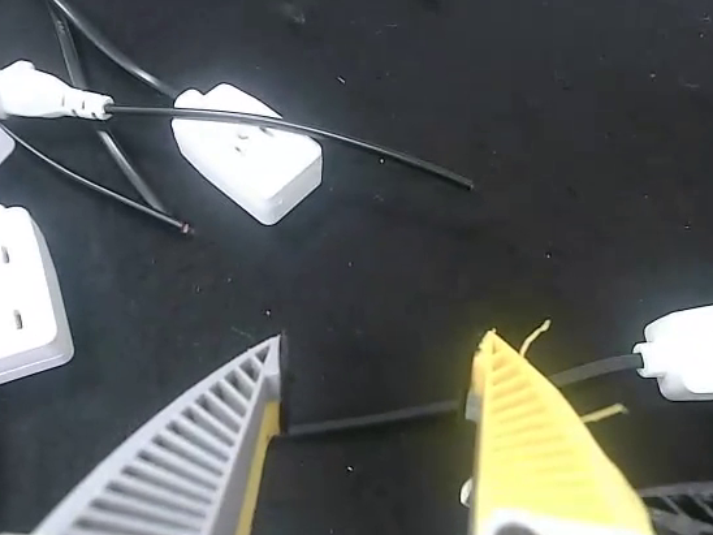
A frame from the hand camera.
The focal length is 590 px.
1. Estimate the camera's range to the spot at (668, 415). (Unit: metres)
About 0.195 m
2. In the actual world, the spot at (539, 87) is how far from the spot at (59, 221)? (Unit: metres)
About 0.195 m
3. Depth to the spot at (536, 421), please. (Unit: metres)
About 0.090 m
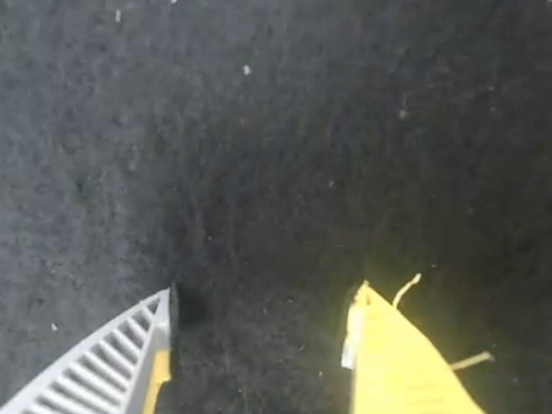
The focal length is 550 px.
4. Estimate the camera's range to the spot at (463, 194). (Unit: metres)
About 0.115 m
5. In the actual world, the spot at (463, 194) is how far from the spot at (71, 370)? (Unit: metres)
About 0.081 m
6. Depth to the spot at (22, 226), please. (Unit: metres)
About 0.106 m
